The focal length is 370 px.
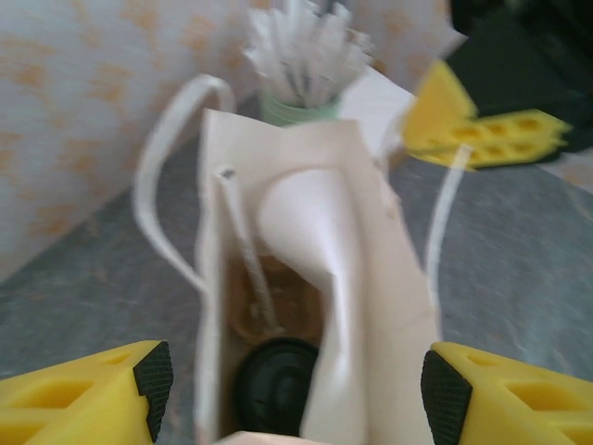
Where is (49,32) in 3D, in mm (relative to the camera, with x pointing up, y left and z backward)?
(182, 232, -346)

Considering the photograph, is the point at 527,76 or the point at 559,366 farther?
the point at 559,366

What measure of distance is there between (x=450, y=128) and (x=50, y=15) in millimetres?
378

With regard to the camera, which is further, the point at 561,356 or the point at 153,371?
the point at 561,356

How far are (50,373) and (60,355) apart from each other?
0.42 m

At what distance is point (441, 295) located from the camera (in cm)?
48.9

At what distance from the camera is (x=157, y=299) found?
1.489 ft

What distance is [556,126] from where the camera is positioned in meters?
0.15

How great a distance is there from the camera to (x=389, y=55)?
739mm

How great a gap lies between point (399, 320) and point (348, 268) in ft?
0.15

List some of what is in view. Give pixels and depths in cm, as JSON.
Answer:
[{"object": "takeout coffee", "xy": [273, 390], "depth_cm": 28.6}]

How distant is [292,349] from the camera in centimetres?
31.1

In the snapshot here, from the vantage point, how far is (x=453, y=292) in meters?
0.49

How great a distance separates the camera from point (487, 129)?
15.9cm

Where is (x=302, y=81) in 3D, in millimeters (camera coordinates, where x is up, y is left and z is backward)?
(171, -13, -439)

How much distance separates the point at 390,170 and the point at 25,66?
492mm

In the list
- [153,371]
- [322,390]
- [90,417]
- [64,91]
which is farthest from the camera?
[64,91]

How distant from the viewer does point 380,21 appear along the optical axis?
2.309 feet
